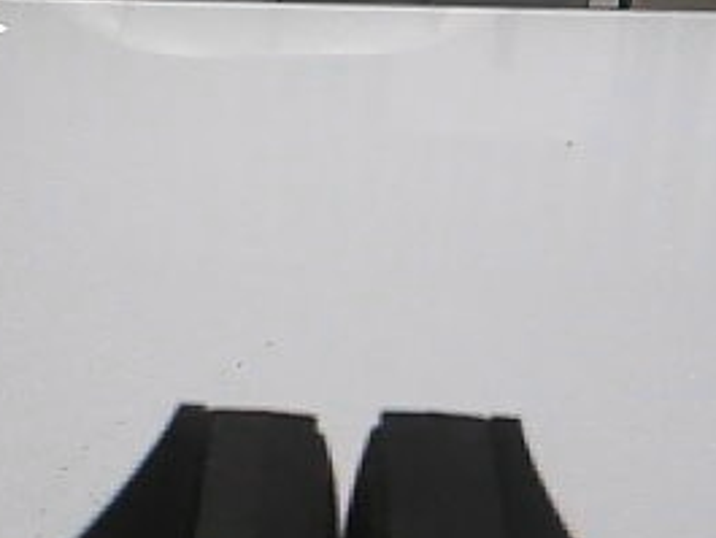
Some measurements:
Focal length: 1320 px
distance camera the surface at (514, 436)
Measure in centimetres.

11.4

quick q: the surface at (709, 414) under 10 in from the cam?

No.

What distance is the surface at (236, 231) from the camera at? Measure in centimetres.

58.1

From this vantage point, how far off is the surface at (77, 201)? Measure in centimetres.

60.3

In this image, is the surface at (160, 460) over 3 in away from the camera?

Yes.

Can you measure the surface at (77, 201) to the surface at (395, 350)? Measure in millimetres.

190

